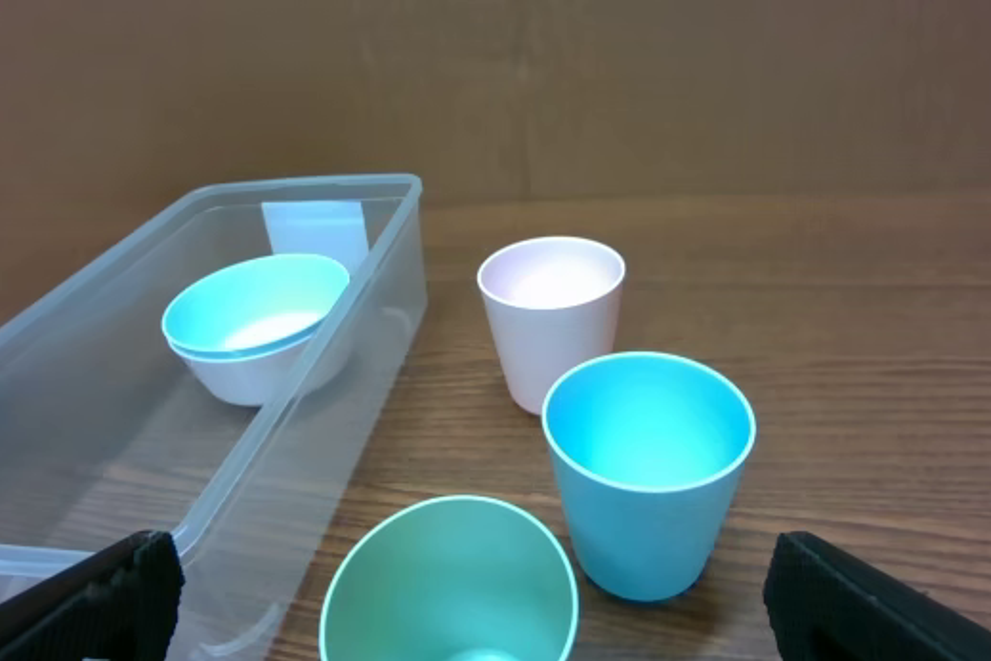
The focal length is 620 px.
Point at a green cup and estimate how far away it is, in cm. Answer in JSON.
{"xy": [451, 614], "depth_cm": 23.1}
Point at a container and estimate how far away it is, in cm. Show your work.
Position in the image: (77, 447)
Edge pixels: (8, 323), (345, 480)
Apparent size = √((345 − 8)² + (480 − 323)²) = 372 px
Physical size ≈ 19.8 cm
Depth = focal length × physical size ÷ apparent size = 620 × 19.8 ÷ 372 = 33.0 cm
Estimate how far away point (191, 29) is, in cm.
59.1
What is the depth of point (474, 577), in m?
0.22
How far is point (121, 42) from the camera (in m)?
0.61
